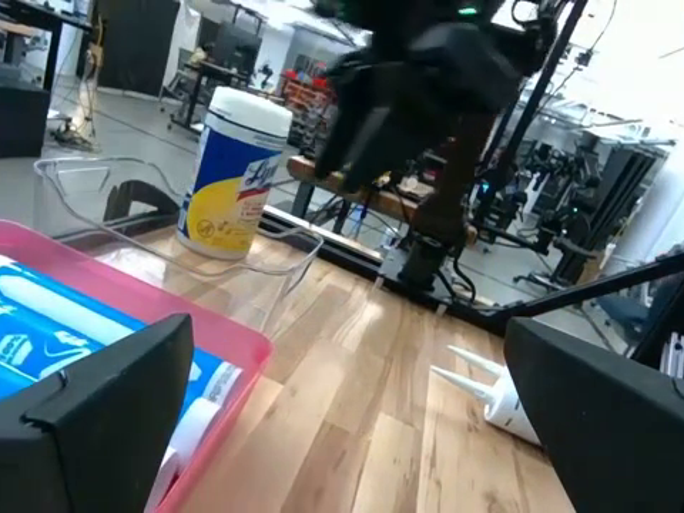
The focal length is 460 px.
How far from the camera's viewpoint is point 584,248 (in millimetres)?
4029

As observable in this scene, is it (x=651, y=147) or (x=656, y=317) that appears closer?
(x=656, y=317)

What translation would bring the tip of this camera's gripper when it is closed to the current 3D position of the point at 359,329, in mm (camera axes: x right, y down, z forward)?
(18, 76, 493)

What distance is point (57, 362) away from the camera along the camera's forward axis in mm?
276

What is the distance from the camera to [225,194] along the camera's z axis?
62.0 centimetres

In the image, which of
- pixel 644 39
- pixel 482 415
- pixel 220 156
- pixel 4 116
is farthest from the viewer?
pixel 644 39

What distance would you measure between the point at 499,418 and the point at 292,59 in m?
4.907

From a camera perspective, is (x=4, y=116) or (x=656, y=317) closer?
(x=656, y=317)

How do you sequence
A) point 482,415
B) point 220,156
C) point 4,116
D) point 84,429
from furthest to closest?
1. point 4,116
2. point 220,156
3. point 482,415
4. point 84,429

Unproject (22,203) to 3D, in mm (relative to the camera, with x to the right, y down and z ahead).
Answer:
(-1793, -300, 2478)

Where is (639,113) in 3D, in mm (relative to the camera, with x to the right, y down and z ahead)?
(3028, -1463, 4840)

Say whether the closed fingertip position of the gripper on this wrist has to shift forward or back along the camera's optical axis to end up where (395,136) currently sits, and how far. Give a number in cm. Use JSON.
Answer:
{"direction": "forward", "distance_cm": 17.1}

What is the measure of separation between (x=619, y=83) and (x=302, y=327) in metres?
5.448

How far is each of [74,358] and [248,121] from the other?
0.388 metres

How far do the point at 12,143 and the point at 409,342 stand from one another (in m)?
3.417

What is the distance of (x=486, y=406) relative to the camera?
53.6 centimetres

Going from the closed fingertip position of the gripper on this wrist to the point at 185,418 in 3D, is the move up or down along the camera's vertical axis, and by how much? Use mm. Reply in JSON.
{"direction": "down", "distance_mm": 80}

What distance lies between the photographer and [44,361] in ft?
0.901

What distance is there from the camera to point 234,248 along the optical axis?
66.8 cm

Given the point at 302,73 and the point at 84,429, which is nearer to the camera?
the point at 84,429

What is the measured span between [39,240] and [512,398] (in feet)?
1.565

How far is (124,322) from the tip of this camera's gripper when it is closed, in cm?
28.2

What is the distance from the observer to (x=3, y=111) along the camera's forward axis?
2.851 metres

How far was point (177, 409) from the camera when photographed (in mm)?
96

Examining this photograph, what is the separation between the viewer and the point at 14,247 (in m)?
0.369

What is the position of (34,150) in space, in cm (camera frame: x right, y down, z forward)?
(-218.5, -75.6, 315.3)

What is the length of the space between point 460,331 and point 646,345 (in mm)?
307
